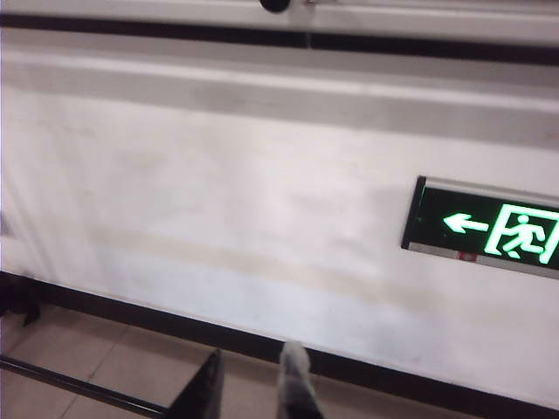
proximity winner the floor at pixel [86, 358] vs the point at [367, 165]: The point at [367, 165].
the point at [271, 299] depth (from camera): 91.3 centimetres.
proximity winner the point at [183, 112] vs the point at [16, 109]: The point at [183, 112].
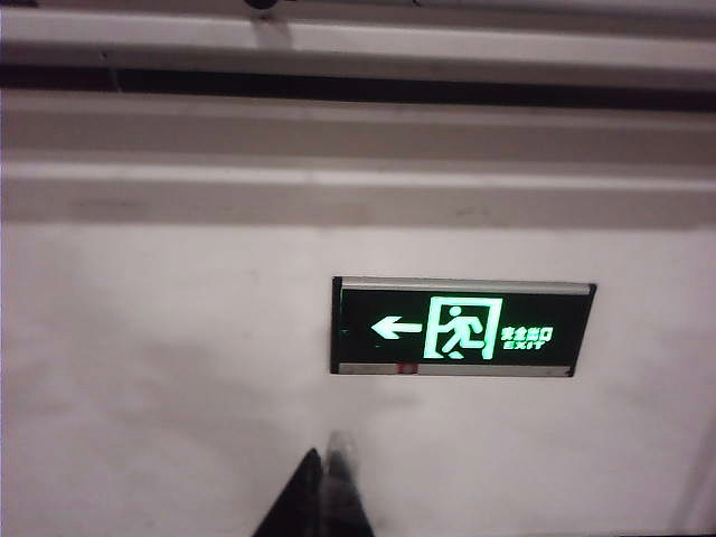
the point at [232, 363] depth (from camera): 35.3 centimetres.
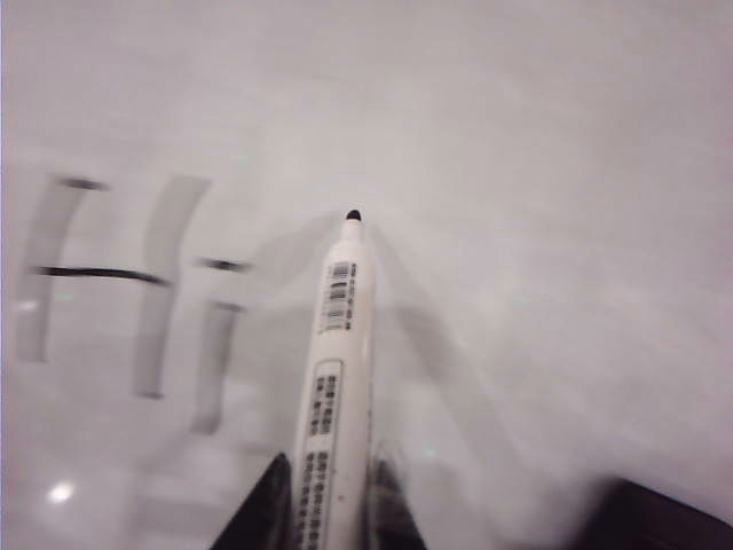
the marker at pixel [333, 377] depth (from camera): 10.8 centimetres.
